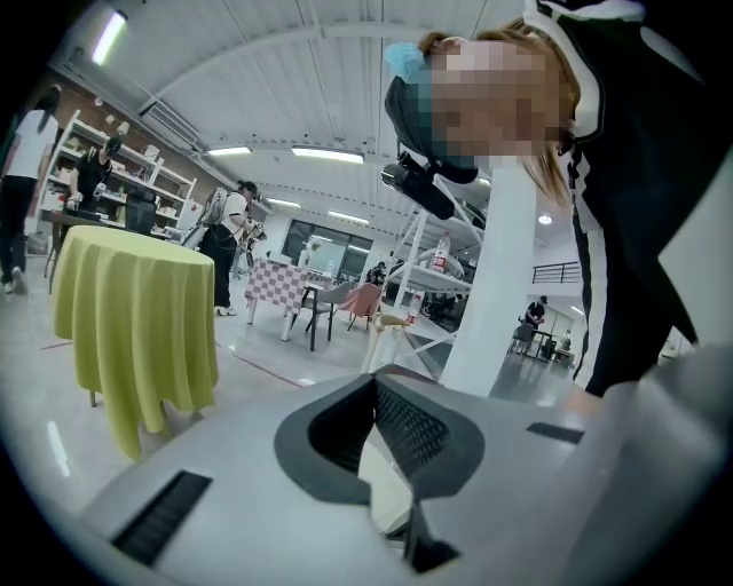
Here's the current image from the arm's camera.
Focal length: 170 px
### what depth is the spot at column 278, row 157 at
Answer in m. Digits only.
2.9

### From the camera, how far is the spot at column 362, row 175, in m? Digits only.
3.1

### Which has the lower depth value, the spot at column 290, row 192 or the spot at column 322, row 333?
spot at column 322, row 333

